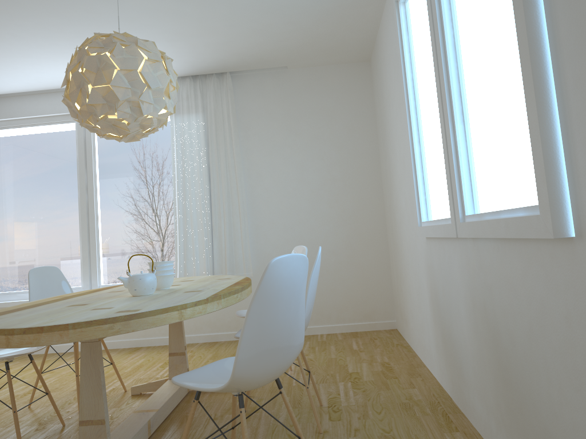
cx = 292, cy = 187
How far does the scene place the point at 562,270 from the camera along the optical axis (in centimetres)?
137

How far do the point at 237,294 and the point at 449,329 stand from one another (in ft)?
3.82

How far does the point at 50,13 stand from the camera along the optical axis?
12.0 feet

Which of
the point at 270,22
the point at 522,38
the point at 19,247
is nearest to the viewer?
the point at 522,38

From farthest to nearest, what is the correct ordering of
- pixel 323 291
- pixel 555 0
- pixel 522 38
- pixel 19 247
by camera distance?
pixel 19 247
pixel 323 291
pixel 522 38
pixel 555 0

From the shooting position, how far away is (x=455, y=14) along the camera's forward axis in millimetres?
2247

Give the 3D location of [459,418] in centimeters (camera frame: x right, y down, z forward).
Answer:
(83, 115, 251)

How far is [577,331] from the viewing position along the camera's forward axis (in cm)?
131

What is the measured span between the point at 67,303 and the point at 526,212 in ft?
6.94

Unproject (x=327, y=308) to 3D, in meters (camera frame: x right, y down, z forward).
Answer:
(0.34, 1.19, 5.00)

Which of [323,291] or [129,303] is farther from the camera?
[323,291]

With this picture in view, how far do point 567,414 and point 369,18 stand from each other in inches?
135

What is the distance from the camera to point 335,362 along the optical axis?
3816mm

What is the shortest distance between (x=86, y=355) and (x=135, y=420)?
0.64 meters

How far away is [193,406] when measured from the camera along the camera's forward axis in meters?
1.85

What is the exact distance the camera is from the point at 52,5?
3.53 meters

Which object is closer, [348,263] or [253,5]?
[253,5]

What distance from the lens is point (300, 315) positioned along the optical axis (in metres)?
1.91

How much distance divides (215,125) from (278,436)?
335cm

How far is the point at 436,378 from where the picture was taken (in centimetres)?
319

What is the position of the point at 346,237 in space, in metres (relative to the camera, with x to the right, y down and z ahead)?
(0.53, 0.50, 5.05)

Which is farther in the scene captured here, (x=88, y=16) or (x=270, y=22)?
(x=270, y=22)

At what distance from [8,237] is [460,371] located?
4784 millimetres
